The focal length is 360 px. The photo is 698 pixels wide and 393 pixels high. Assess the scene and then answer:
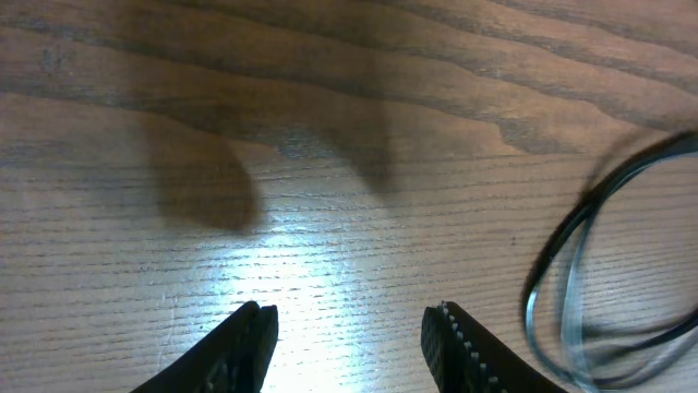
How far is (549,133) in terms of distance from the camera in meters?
0.14

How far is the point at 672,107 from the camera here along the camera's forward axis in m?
0.15

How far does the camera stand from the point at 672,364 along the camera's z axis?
0.675 ft

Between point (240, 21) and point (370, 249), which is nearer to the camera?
point (240, 21)

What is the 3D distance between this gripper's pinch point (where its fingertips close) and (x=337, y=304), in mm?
38

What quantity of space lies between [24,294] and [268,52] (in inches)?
3.96

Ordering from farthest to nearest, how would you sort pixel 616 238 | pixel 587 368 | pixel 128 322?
1. pixel 587 368
2. pixel 616 238
3. pixel 128 322

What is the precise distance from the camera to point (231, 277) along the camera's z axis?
118mm

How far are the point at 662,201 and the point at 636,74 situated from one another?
6.5cm

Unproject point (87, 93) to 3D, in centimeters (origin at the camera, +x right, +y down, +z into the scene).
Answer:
(-7.0, -2.7, 9.2)

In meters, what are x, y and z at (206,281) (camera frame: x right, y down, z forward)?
(-0.048, 0.028, 0.116)

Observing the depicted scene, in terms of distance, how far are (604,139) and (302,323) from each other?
0.462 feet

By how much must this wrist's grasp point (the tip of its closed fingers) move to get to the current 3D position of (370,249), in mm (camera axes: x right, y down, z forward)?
(8, -15, 34)

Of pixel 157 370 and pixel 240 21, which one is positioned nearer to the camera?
pixel 240 21

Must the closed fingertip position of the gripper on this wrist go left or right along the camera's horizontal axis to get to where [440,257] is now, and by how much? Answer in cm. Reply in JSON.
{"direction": "right", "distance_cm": 3.5}

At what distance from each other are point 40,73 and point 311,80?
69 mm

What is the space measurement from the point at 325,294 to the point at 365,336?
0.03 metres

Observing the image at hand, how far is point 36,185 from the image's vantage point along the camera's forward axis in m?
0.10

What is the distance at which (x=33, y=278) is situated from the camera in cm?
10.2

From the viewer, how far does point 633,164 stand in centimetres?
15.1

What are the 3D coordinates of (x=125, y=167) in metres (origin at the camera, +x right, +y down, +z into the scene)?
(-0.064, -0.008, 0.100)

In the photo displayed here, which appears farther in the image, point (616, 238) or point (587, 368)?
point (587, 368)

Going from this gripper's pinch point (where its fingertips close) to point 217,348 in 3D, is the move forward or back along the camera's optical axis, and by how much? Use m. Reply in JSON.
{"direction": "back", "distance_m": 0.027}

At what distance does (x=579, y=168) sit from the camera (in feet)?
0.47

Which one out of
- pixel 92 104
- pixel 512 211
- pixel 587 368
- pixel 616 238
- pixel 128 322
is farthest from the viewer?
pixel 587 368

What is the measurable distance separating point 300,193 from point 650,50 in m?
0.14

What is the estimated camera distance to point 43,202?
0.319 ft
